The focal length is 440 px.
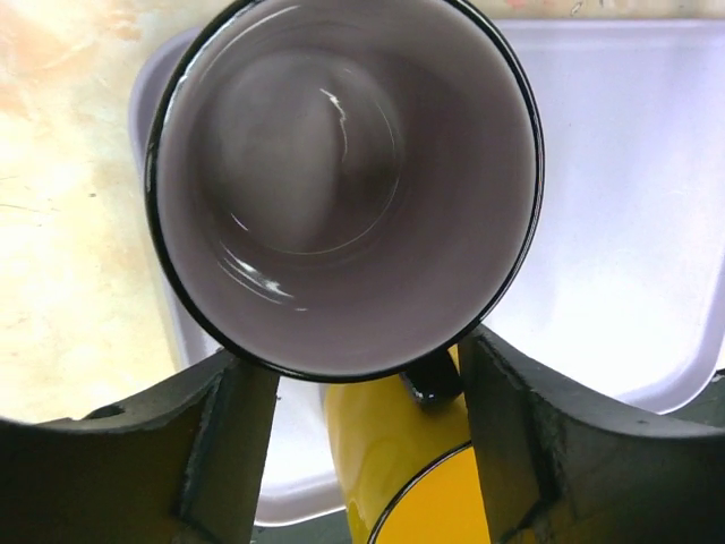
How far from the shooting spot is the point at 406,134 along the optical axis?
15.1 centimetres

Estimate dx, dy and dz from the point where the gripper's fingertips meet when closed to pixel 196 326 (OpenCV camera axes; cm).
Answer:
(-7.2, 0.3, 3.4)

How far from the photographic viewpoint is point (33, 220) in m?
0.15

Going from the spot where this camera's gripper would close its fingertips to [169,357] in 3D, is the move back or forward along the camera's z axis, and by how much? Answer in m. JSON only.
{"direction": "forward", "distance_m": 0.036}

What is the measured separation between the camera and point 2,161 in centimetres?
14.6

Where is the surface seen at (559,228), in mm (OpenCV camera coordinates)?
(95, -22, 219)

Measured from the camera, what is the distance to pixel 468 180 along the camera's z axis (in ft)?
0.41

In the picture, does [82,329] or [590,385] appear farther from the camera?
[590,385]

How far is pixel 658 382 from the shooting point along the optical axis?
11.09 inches

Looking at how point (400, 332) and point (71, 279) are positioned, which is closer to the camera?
point (400, 332)

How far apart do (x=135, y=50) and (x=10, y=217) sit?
72 mm

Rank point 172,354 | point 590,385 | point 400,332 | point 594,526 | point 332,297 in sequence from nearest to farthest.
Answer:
point 594,526 → point 400,332 → point 332,297 → point 172,354 → point 590,385

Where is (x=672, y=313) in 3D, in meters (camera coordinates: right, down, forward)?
(0.184, 0.025, 0.265)

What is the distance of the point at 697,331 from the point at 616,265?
9.2cm

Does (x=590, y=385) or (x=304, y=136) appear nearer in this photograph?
(x=304, y=136)

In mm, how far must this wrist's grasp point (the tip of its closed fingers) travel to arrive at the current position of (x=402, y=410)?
30

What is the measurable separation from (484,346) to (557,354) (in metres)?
0.15

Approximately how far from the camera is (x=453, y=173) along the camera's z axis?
0.13m

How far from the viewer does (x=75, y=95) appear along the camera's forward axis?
0.477ft

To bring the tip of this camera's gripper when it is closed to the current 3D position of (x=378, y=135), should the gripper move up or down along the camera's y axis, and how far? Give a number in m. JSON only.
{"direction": "up", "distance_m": 0.069}

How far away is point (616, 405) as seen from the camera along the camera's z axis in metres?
0.08

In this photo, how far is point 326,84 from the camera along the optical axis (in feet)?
0.50

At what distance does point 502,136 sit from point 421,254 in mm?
42

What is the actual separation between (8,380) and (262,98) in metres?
0.15

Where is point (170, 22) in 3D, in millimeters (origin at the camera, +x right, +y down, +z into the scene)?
(-66, -84, 146)

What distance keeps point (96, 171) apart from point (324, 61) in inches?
3.49

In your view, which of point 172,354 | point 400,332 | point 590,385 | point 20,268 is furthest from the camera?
point 590,385
